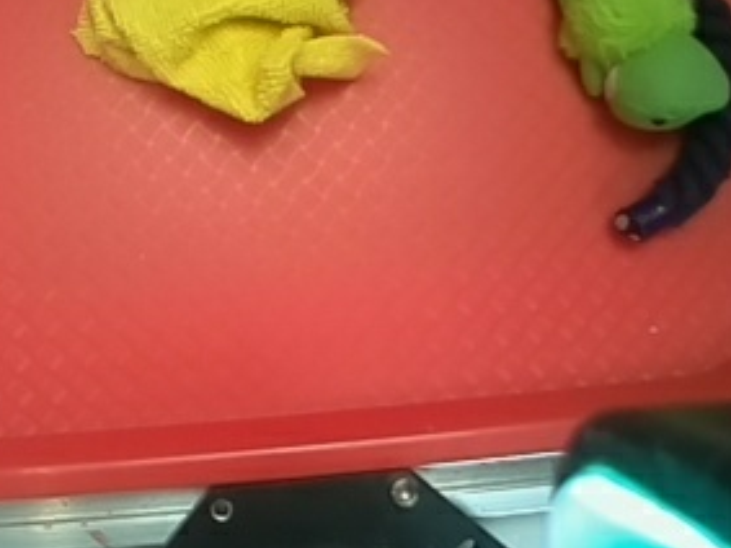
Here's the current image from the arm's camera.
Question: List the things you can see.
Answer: yellow cloth, green toy, dark rope-like object, red tray

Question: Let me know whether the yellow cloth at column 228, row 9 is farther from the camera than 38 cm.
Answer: Nope.

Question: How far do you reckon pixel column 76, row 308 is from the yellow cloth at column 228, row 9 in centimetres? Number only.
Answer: 11.4

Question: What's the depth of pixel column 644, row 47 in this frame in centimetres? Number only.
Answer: 29.7

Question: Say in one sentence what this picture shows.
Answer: A red tray holds a crumpled yellow cloth, a fuzzy green toy and a dark, rope-like object, with robot or frame parts along the bottom edge.

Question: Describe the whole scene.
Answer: The view looks down into a red tray with a textured surface. A crumpled yellow cloth lies at the top left, and a green toy with a smooth head and fuzzy body is at the top right beside a dark, curved, rope-like object. Below the tray are a metal rail, a black plate with screws, and a blurry dark part with a bright cyan glow.

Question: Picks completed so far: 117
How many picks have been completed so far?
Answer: 117 picks

